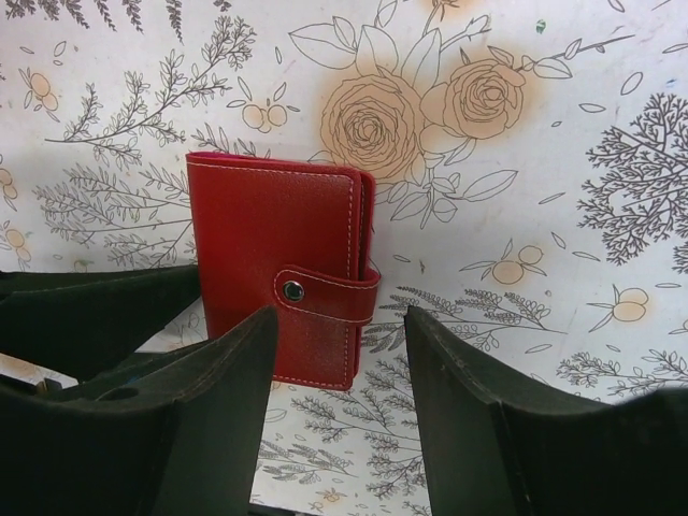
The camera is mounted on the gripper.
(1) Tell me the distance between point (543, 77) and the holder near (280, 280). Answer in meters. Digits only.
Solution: 0.122
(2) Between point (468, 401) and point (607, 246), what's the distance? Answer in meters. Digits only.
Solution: 0.111
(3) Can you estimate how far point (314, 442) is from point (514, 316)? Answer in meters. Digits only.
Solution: 0.137
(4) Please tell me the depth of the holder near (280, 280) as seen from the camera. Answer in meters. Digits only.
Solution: 0.177
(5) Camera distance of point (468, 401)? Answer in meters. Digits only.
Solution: 0.078
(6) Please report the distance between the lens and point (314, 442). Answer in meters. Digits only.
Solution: 0.242
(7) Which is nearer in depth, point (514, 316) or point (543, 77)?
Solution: point (543, 77)
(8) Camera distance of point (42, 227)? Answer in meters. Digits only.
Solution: 0.226
